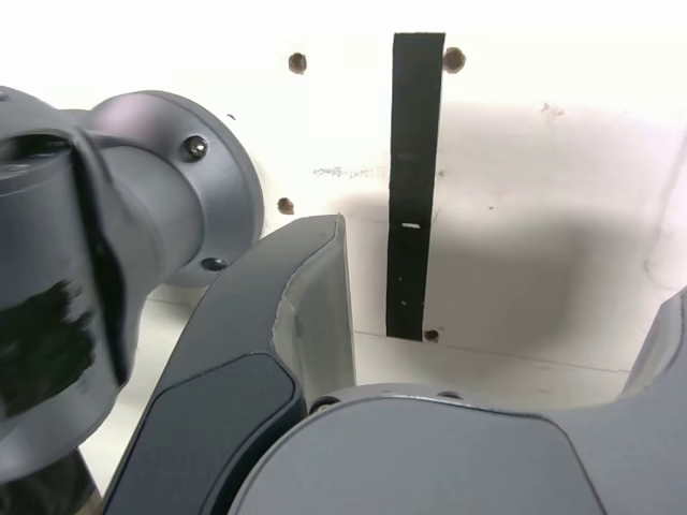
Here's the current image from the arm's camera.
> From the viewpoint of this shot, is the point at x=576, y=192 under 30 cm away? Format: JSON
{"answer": true}
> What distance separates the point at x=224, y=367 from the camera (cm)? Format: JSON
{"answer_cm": 7.2}
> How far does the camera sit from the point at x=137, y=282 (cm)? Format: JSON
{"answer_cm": 15.9}
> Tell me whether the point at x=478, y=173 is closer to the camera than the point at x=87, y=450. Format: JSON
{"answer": true}
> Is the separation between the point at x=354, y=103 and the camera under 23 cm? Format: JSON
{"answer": true}
